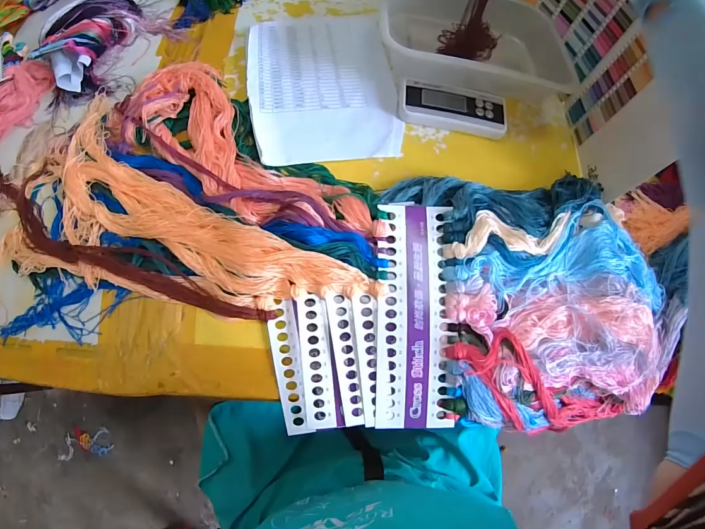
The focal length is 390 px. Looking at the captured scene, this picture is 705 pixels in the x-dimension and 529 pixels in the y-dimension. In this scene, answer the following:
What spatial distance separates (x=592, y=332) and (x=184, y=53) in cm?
70.6

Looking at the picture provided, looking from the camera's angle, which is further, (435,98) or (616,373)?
(435,98)

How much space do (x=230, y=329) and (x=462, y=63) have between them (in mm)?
444

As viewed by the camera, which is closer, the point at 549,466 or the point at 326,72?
the point at 326,72

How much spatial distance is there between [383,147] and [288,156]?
0.123 meters

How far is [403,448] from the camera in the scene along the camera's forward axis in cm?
49.7

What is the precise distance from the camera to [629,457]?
1.060m

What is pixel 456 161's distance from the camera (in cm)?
49.7

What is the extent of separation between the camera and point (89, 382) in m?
0.374

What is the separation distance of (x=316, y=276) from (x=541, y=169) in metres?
0.353

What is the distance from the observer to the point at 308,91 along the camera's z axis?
1.666 feet

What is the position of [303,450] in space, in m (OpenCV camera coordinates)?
(-0.070, 0.270, 0.518)

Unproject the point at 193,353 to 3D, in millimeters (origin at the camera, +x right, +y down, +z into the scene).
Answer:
(-178, 98, 402)

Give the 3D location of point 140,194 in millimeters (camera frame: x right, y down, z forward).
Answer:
(-260, -92, 427)

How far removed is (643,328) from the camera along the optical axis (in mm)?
388

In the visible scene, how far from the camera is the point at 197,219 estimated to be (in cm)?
42.0

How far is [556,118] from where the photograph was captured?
543 mm

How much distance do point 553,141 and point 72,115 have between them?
76.0cm

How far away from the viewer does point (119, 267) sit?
0.400 meters

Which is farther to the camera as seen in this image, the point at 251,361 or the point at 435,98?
the point at 435,98

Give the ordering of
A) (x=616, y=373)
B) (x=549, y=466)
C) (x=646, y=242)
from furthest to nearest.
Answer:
(x=549, y=466), (x=646, y=242), (x=616, y=373)

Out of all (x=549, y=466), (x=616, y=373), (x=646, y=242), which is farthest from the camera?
(x=549, y=466)

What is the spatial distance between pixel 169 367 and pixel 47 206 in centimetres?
30.8
